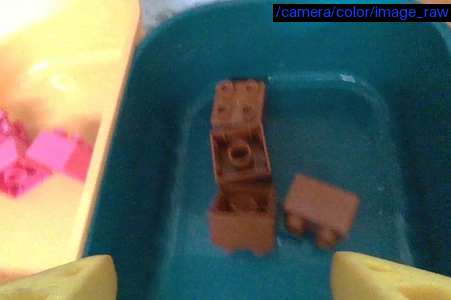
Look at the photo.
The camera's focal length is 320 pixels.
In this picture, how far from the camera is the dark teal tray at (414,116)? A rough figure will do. Approximately 17cm.
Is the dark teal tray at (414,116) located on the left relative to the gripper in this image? No.
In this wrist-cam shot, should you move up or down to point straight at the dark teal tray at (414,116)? Up.
